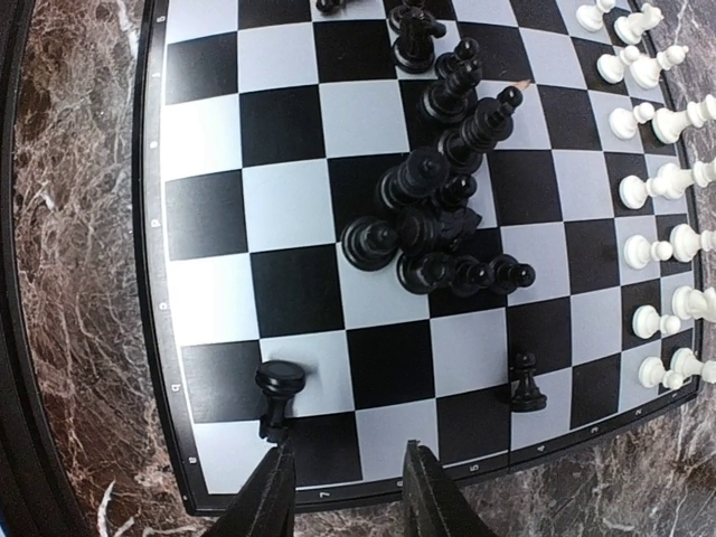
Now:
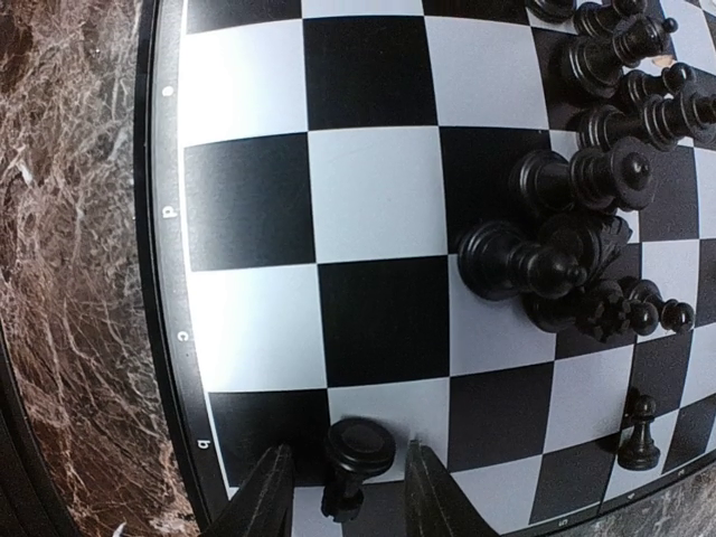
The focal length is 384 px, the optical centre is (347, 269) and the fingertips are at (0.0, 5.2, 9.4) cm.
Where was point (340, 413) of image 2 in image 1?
[268, 357]
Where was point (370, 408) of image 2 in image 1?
[291, 355]
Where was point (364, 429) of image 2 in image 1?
[283, 365]
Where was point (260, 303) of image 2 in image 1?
[214, 280]
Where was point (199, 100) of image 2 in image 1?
[174, 150]
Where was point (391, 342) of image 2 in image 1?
[301, 305]
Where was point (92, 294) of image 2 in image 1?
[98, 288]
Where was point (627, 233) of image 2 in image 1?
[475, 218]
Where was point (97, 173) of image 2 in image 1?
[104, 201]
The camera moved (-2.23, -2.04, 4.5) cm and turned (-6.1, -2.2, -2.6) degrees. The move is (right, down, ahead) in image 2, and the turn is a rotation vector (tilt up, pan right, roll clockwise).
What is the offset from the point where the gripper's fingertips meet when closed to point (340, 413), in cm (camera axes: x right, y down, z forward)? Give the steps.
Same point in image 1: (268, 357)
Lens distortion: small
Corrected for the turn = (268, 357) rotated by (6.1, 2.2, 2.6) degrees = (282, 311)
Shift in y = 311 - 413 = -102 px
Pixels from centre = 311 - 269 = 42 px
Depth = (focal length × move down - pixels from centre × move ahead) / shift = (384 × (-2.04) - 42 × 4.5) / (-102) = (-783.36 - 189) / (-102) = -972.36 / (-102) = 9.5 cm
Right of the camera ≈ -0.2 cm
Down from the camera ≈ 3.8 cm
Offset = (right, down, depth) - fingertips = (-0.2, 3.8, 9.5) - (0.0, 5.2, 9.4) = (-0.2, -1.4, 0.1) cm
Between the fingers? maybe
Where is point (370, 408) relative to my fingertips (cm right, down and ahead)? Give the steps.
Same point in image 1: (291, 355)
Lens distortion: small
Corrected for the turn = (291, 355) rotated by (6.1, 2.2, 2.6) degrees = (304, 310)
Shift in y = 310 - 408 = -98 px
Pixels from centre = 310 - 269 = 41 px
Depth = (focal length × move down - pixels from centre × move ahead) / shift = (384 × (-2.04) - 41 × 4.5) / (-98) = (-783.36 - 184.5) / (-98) = -967.86 / (-98) = 9.9 cm
Right of the camera ≈ 0.6 cm
Down from the camera ≈ 3.8 cm
Offset = (right, down, depth) - fingertips = (0.6, 3.8, 9.9) - (0.0, 5.2, 9.4) = (0.6, -1.4, 0.5) cm
Between the fingers? maybe
